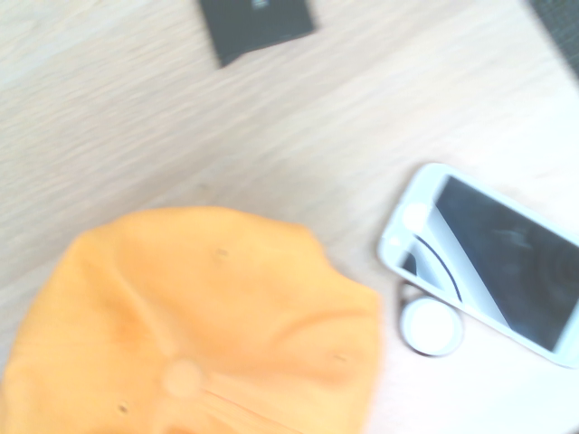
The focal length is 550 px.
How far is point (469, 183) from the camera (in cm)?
31.0
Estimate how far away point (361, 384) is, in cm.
25.3
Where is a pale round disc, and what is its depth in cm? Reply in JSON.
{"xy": [431, 327], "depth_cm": 31.2}
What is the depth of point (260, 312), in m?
0.27
